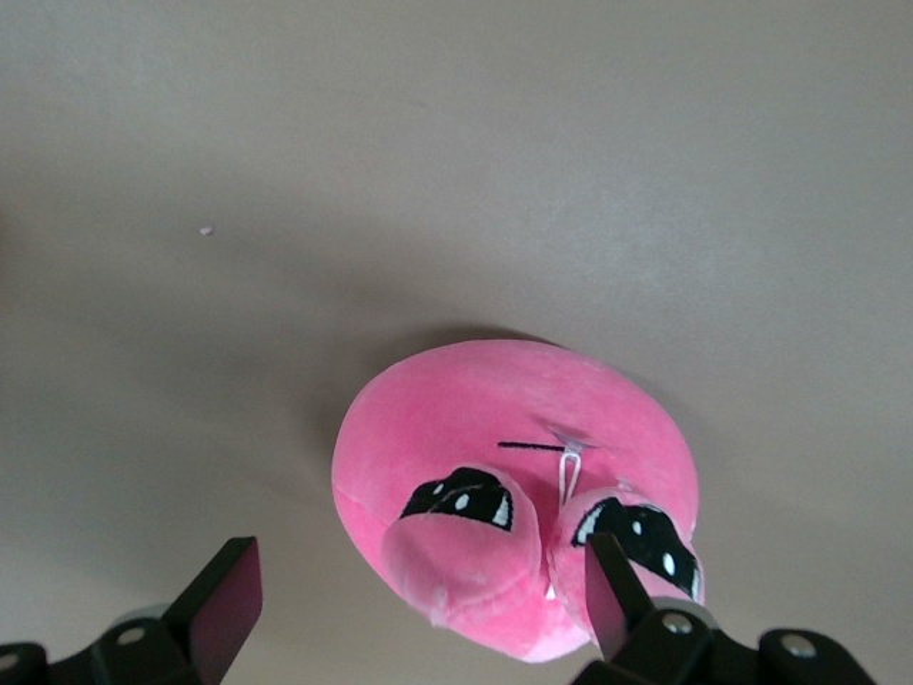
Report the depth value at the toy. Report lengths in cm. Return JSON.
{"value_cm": 22.0}

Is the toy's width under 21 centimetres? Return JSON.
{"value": true}

